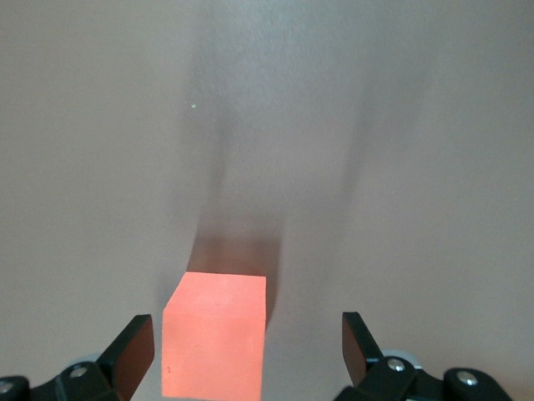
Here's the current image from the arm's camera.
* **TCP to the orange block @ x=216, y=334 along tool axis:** 2.1 cm
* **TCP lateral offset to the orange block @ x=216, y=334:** Left: 1.9 cm
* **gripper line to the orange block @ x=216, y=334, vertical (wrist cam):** Down: 2.0 cm
